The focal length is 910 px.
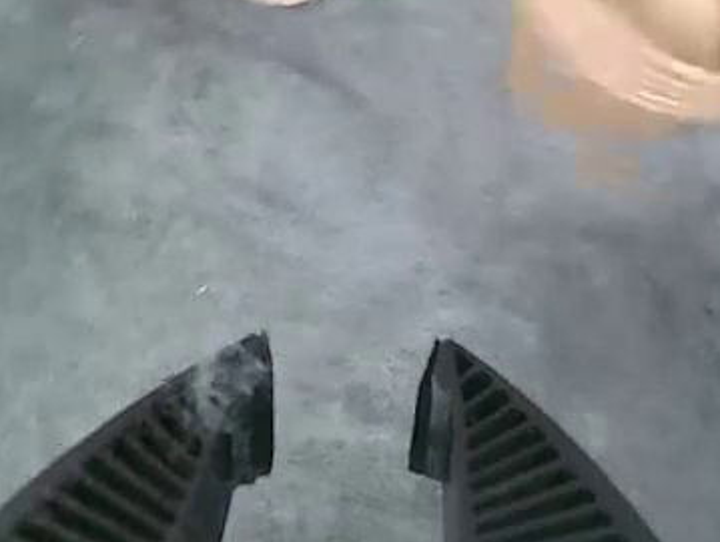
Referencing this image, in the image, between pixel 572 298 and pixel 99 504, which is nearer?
pixel 99 504

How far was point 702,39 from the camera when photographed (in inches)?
9.98

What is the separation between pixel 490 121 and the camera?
255 millimetres

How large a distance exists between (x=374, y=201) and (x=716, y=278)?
0.312 ft

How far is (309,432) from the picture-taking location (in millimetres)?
252

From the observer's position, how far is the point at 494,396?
123mm

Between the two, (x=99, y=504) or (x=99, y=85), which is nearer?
(x=99, y=504)

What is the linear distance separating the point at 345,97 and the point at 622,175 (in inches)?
3.13

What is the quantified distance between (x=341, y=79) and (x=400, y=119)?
0.020 metres

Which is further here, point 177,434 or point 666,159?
point 666,159

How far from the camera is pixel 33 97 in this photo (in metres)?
0.252

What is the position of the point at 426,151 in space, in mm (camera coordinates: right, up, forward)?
(19, 33, 254)

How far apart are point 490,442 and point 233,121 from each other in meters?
0.162

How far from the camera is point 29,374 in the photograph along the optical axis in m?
0.250

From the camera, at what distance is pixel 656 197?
0.255 metres

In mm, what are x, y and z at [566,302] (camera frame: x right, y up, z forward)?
(56, -8, 254)

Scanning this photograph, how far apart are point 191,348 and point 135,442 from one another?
0.146m

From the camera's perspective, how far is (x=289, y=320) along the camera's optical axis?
0.252 metres

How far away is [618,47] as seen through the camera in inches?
6.43

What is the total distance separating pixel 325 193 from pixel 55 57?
87mm

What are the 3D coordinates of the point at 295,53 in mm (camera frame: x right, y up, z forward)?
(-18, 62, 254)
